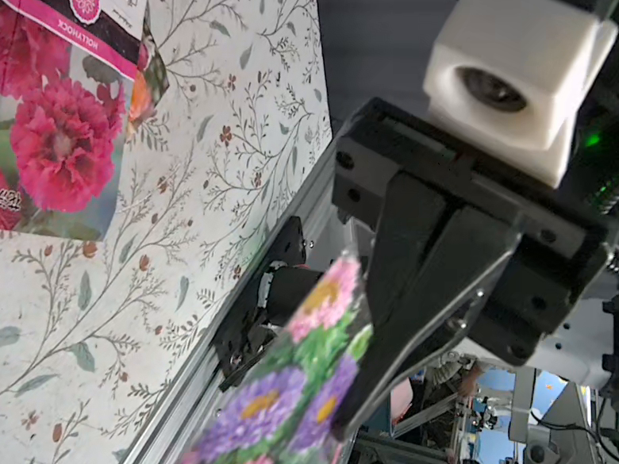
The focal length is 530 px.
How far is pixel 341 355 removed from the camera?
0.148m

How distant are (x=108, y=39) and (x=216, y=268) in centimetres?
22.4

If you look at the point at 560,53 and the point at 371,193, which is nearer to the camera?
the point at 560,53

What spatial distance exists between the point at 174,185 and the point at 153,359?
0.425 ft

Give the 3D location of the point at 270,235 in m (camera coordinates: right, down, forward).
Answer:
(-0.044, 0.004, 0.599)

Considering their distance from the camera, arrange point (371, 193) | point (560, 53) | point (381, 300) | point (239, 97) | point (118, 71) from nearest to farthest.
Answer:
point (560, 53)
point (381, 300)
point (371, 193)
point (118, 71)
point (239, 97)

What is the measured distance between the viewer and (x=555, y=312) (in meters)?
0.192

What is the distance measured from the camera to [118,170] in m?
0.355

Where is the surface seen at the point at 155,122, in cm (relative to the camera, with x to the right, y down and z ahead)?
(-11.4, -7.6, 39.5)

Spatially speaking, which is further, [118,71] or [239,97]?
[239,97]

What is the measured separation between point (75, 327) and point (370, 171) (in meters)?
0.243

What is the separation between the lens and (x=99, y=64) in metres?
0.325

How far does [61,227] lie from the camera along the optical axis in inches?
12.21

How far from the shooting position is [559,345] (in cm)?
46.2

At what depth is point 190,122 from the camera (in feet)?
1.426

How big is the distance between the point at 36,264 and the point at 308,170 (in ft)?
1.346

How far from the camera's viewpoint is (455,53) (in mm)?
118

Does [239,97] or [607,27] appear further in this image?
[239,97]

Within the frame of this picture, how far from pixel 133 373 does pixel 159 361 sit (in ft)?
0.097

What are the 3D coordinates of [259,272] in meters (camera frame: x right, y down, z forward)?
(-0.053, 0.040, 0.571)

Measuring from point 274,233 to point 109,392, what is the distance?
271mm

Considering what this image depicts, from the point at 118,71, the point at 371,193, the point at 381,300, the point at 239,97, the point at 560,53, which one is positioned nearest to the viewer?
the point at 560,53

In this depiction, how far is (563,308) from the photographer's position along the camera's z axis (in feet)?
0.622
